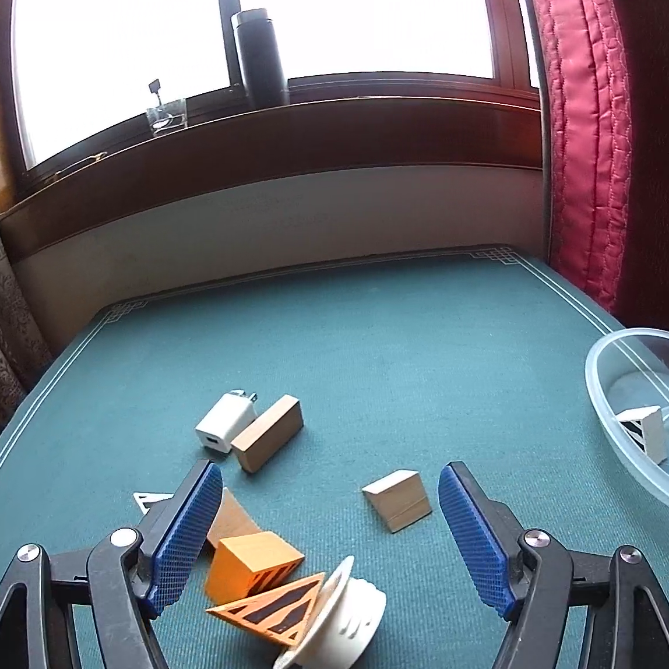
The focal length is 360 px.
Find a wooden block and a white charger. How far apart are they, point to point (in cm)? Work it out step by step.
Wooden block: pixel (270, 432), depth ≈ 24.5 cm
White charger: pixel (223, 421), depth ≈ 26.3 cm
Difference in the image plane ≈ 3.9 cm
Depth difference = 26.3 - 24.5 = 1.8 cm
Straight-line distance = sqrt(difference in the image plane^2 + depth difference^2) = sqrt(3.9^2 + 1.8^2) = 4.3 cm
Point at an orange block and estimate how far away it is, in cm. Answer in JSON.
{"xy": [252, 563], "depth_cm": 16.0}
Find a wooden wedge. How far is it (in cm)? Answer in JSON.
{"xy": [401, 499], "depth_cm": 19.7}
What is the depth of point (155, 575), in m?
0.063
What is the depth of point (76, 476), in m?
0.252
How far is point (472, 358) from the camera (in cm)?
31.7
